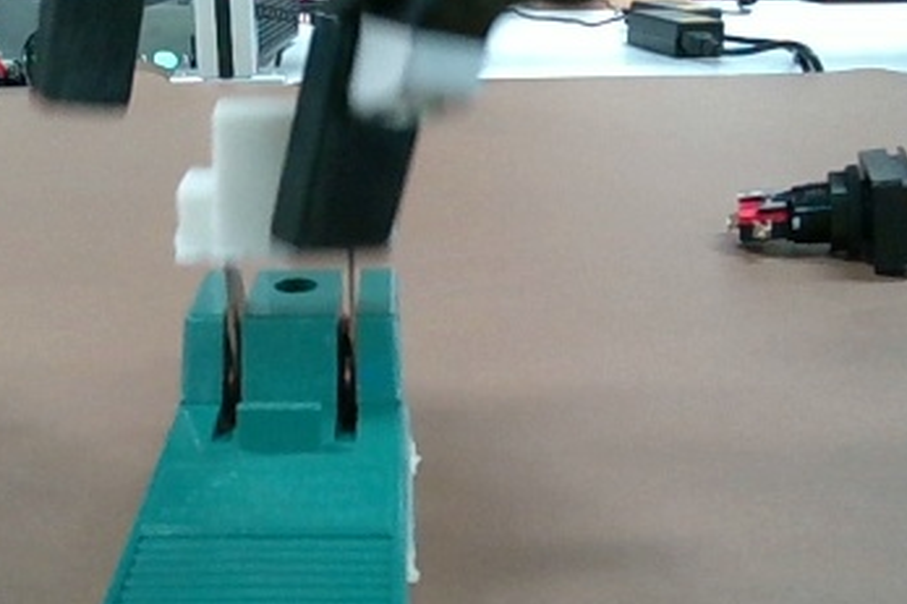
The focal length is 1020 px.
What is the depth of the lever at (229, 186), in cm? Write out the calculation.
Physical span ≈ 3.1 cm
Endpoints: (218, 264), (243, 98)
Apparent span = √((243 − 218)² + (264 − 98)²) = 168 px
Distance = focal length × physical span / apparent span = 1020 × 3.1 / 168 = 18.8 cm
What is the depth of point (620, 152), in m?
0.514
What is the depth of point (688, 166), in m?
0.488
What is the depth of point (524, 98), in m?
0.658
